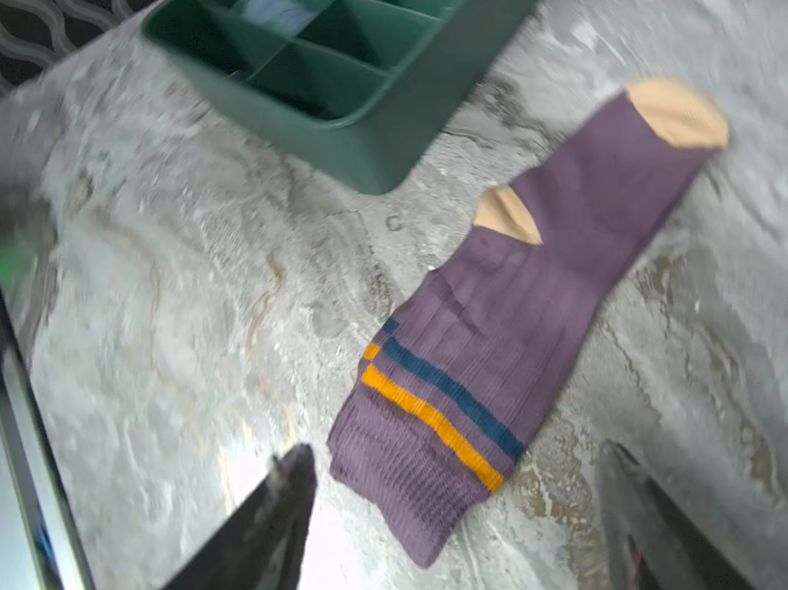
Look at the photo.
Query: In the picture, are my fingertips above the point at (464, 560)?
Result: Yes.
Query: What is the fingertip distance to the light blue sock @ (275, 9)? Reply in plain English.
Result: The gap between the jaw tips and the light blue sock @ (275, 9) is about 383 mm.
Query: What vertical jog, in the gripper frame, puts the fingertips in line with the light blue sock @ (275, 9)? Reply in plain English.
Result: The up/down offset of the light blue sock @ (275, 9) from the tool axis, in the end effector's frame, is 90 mm up.
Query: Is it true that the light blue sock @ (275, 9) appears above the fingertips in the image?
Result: Yes.
